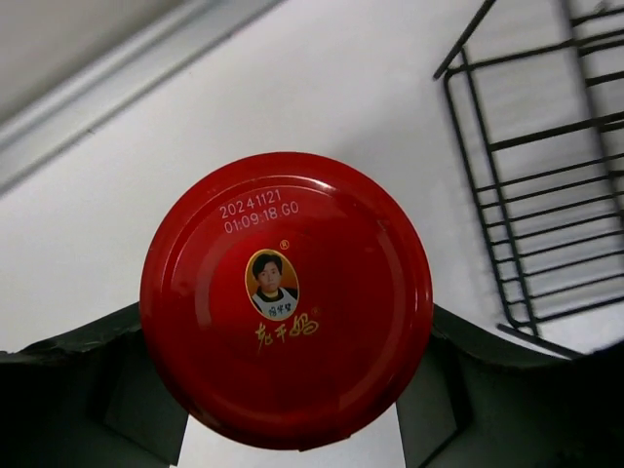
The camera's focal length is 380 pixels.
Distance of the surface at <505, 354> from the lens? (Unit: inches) Roughly 2.8in.
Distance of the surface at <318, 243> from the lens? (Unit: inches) Roughly 3.2in.
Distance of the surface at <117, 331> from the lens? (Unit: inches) Roughly 3.3in.
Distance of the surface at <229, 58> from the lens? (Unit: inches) Roughly 11.6in.
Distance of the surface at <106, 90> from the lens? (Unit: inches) Roughly 11.8in.
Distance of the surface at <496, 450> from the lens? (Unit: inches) Roughly 2.4in.
